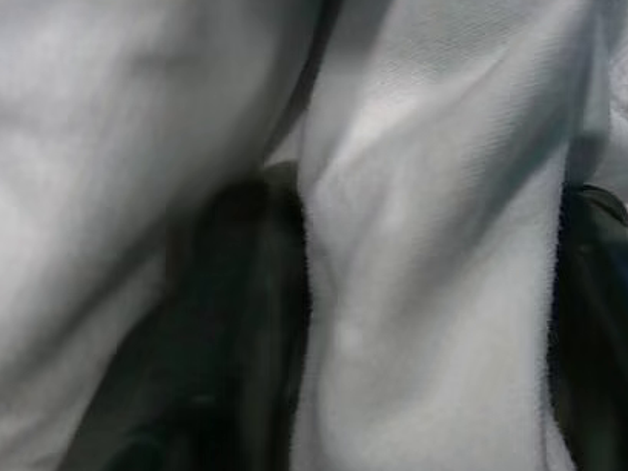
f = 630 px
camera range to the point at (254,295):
2.6 in.
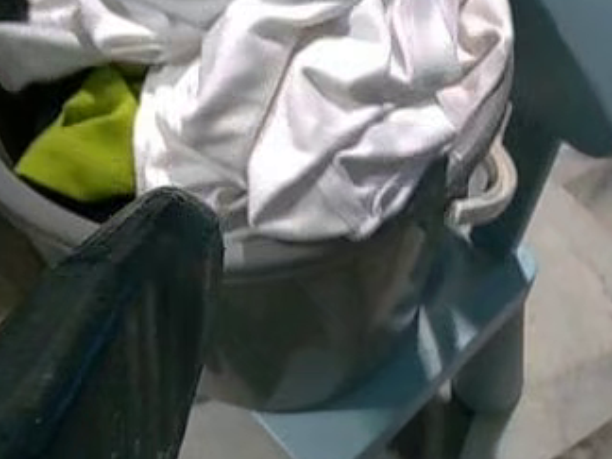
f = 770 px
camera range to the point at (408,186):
15.0 in.
